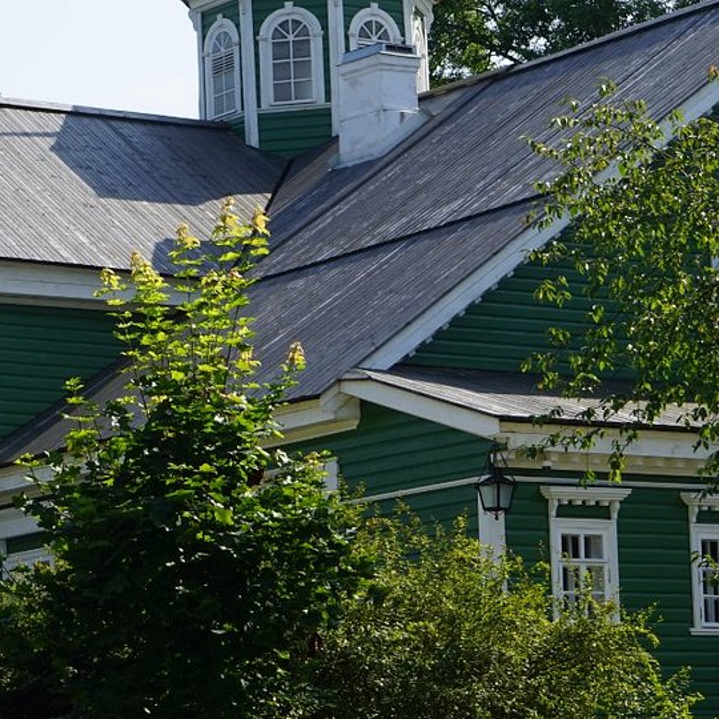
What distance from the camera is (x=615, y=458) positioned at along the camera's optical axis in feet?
57.0

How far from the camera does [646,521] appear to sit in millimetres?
23678

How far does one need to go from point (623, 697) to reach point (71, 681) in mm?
4087

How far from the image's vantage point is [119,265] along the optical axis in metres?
30.3

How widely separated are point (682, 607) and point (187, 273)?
9047 millimetres

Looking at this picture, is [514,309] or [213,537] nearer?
[213,537]

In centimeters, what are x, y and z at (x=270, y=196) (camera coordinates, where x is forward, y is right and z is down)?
(3502, -126, -232)

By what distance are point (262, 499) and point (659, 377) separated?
25.7ft

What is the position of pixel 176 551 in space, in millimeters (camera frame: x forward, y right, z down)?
(15093, -1119, 1175)

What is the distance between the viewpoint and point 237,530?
15115 millimetres

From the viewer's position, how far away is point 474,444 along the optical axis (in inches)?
896

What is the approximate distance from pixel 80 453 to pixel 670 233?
410 cm

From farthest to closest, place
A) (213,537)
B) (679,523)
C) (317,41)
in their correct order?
(317,41) → (679,523) → (213,537)

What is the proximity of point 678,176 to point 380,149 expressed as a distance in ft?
58.3

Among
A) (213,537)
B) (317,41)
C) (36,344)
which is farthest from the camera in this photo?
(317,41)

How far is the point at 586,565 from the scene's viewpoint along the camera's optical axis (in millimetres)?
23151

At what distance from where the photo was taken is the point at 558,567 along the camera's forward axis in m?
22.8

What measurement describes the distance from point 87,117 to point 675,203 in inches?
816

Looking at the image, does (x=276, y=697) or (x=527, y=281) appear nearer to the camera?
(x=276, y=697)

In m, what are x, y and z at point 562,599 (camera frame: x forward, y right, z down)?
(20.96, 1.72, 2.04)

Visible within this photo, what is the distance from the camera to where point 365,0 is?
37644 millimetres

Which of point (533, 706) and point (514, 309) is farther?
point (514, 309)

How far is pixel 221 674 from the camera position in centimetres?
1520
